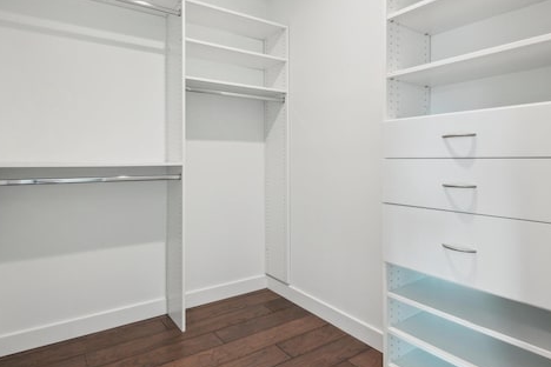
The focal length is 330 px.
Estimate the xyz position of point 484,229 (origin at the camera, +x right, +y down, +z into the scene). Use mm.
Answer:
(706, 154, 1204)

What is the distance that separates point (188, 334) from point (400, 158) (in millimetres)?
1645

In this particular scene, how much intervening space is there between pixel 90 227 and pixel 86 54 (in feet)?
3.60

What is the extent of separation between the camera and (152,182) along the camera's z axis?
2.25 m

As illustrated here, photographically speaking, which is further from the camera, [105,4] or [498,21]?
[105,4]

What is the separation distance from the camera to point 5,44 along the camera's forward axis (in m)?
1.68

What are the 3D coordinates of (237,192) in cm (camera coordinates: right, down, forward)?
(-32, 7, 266)

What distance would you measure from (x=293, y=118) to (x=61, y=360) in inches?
83.3

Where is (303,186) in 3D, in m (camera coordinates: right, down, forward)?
(0.19, 0.01, 2.48)

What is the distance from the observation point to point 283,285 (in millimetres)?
2694

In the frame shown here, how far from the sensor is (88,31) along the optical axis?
1920 mm

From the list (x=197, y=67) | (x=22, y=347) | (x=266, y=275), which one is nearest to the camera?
(x=22, y=347)

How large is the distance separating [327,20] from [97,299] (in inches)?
94.4

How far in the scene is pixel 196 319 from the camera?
7.51ft

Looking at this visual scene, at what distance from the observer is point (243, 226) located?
8.91 ft

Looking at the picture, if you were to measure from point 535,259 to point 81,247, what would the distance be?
222 cm

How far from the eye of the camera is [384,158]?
4.93 ft

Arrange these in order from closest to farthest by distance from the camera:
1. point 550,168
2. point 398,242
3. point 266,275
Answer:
point 550,168
point 398,242
point 266,275

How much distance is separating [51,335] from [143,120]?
1.43 meters

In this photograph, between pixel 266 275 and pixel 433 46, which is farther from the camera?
pixel 266 275

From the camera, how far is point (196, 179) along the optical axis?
96.1 inches

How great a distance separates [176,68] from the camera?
2066 millimetres

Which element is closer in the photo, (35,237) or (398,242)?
(398,242)
